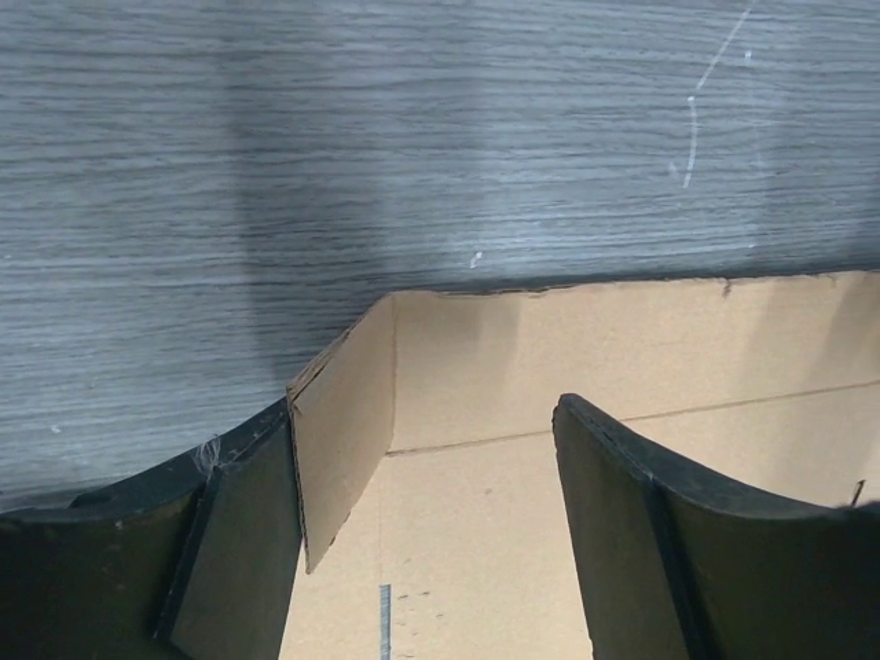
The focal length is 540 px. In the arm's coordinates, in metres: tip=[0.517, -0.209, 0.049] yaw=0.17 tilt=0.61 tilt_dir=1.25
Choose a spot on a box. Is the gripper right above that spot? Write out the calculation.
Box: pixel (437, 546)
Where the gripper would land: (405, 355)
Offset right in the image ≈ 0.013 m
Offset up in the image ≈ -0.083 m
Image right, in the arm's axes = (cos(yaw), sin(yaw)) = (cos(0.17), sin(0.17)) = (0.986, 0.169)
Image up, in the arm's axes = (-sin(yaw), cos(yaw)) = (-0.169, 0.986)
Move = offset right × image right + offset up × image up = 0.013 × (0.986, 0.169) + (-0.083) × (-0.169, 0.986) = (0.027, -0.080) m
New position = tip + move = (0.517, -0.209) + (0.027, -0.080) = (0.544, -0.289) m
Length of the move = √(0.027² + (-0.080)²) = 0.084 m
Lined up (within 0.02 m)? 0.084 ≥ 0.02, so no
